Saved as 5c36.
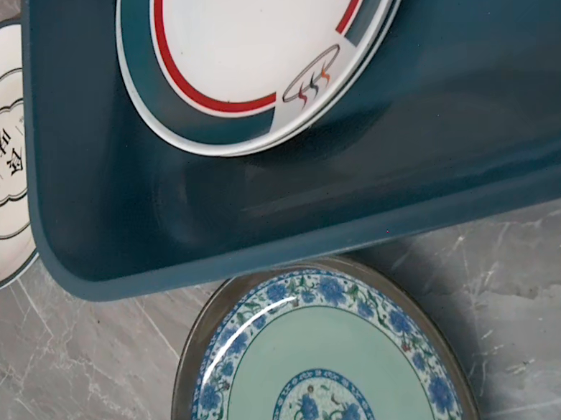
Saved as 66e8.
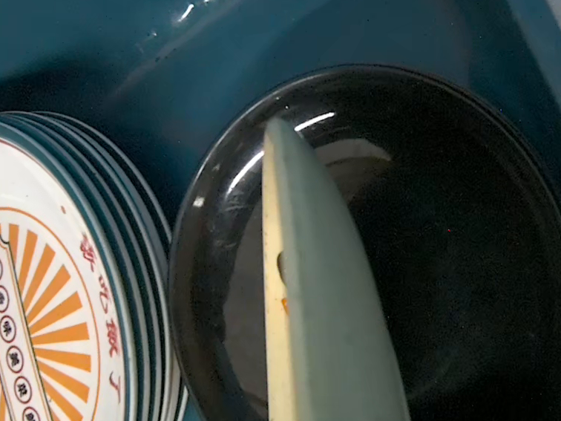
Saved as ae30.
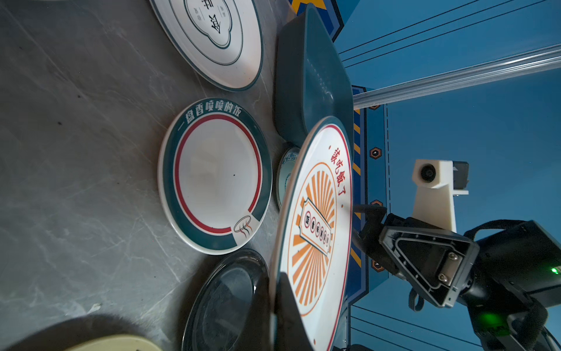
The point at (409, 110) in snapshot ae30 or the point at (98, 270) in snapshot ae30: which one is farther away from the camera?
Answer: The point at (409, 110) in snapshot ae30 lies farther out.
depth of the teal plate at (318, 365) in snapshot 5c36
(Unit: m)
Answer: Roughly 0.224 meters from the viewpoint.
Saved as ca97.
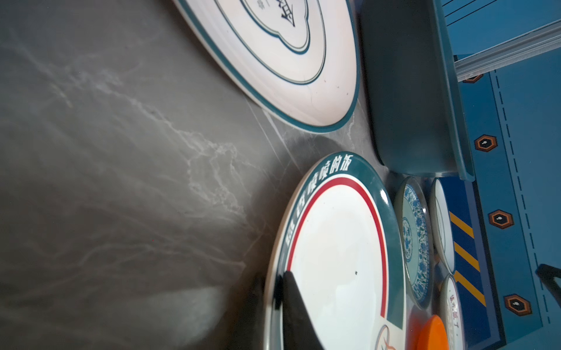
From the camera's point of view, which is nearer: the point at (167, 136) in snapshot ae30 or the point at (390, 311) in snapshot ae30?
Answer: The point at (167, 136) in snapshot ae30 is in front.
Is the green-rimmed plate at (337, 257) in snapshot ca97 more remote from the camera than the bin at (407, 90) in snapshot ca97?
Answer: No.
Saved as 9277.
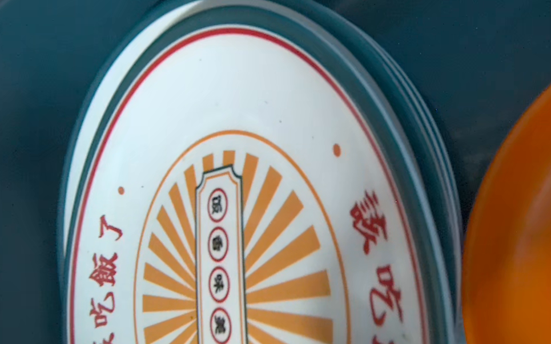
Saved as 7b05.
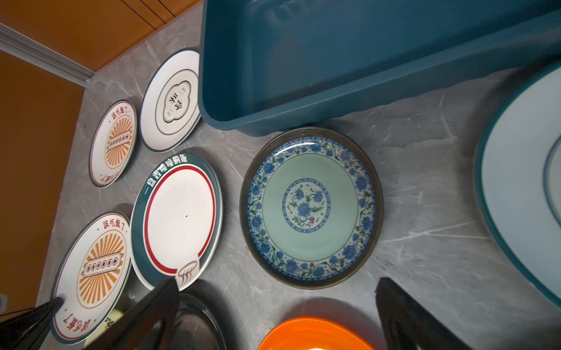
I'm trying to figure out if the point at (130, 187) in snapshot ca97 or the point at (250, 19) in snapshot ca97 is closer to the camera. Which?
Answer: The point at (130, 187) in snapshot ca97 is closer to the camera.
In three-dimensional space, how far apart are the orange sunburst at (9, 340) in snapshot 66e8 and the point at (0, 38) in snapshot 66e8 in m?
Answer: About 0.123 meters, straight-line.
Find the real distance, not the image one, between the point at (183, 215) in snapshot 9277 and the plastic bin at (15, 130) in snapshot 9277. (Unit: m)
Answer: They're about 0.097 meters apart.
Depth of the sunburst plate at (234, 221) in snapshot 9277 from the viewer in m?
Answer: The sunburst plate at (234, 221) in snapshot 9277 sits about 0.141 meters away.
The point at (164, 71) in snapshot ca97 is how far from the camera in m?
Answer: Looks like 0.080 meters.
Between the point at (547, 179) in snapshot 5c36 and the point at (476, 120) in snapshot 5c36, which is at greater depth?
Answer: The point at (476, 120) in snapshot 5c36 is deeper.
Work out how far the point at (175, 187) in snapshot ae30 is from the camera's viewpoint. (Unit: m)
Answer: Approximately 0.203 meters.
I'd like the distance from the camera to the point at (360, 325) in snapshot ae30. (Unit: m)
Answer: It's roughly 0.713 meters from the lens.
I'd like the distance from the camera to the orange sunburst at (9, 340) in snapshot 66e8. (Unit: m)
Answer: Approximately 0.259 meters.
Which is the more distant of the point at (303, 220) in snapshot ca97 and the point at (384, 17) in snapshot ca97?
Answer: The point at (384, 17) in snapshot ca97 is further away.
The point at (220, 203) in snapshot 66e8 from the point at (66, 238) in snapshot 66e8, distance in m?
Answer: I'd say 0.080 meters.
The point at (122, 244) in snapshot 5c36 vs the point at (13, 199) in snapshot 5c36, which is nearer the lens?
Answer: The nearer one is the point at (122, 244) in snapshot 5c36.
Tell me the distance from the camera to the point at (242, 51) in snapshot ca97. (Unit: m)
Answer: 0.101 meters.
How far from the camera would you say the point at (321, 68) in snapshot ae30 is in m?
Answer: Roughly 0.523 meters.
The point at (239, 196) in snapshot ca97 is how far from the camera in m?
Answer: Around 0.098 meters.
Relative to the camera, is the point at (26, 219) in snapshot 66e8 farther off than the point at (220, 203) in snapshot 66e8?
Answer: Yes.
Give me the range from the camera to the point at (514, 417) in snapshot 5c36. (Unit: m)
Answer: Close to 0.178 meters.
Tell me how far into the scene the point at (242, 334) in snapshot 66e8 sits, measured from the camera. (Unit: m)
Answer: The point at (242, 334) in snapshot 66e8 sits about 0.187 meters away.
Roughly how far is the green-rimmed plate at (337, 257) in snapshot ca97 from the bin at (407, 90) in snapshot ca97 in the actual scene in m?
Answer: Approximately 0.167 meters.
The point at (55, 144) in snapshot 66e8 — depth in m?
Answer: I'd say 0.227 meters.
